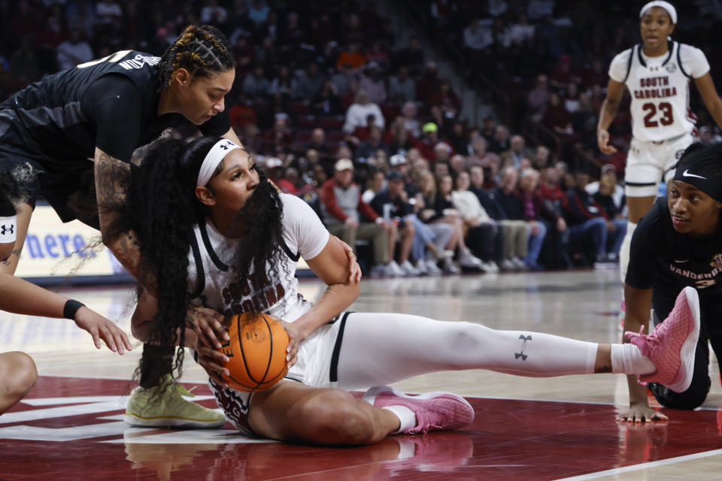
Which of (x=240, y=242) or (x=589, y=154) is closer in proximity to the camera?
(x=240, y=242)

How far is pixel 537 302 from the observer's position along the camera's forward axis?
31.2ft

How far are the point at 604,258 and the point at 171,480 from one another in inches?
576

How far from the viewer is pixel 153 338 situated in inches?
131

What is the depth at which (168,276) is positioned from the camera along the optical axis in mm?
3275

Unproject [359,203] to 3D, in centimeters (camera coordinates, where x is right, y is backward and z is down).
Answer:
(-3, -1363, -51)

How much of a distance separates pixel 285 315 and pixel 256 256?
33 centimetres

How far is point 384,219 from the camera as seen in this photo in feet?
45.4

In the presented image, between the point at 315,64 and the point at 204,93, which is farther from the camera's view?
the point at 315,64

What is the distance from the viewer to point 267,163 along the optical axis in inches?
530

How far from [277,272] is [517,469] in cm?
104

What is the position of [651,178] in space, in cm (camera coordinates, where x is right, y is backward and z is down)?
(204, -696, -44)

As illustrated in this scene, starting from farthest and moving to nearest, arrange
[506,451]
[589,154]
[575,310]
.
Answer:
[589,154] → [575,310] → [506,451]

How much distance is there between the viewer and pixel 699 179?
370cm

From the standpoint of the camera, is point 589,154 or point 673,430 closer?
point 673,430

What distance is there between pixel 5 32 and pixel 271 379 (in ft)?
46.0

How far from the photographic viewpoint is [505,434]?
12.1 ft

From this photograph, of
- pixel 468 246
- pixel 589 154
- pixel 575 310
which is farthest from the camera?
pixel 589 154

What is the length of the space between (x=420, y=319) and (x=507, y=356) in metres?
0.34

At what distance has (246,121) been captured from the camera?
52.1 ft

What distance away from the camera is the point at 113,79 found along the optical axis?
12.1 ft

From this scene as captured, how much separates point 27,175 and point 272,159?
386 inches

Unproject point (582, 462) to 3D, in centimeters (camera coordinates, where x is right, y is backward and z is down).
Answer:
(71, -315, 71)
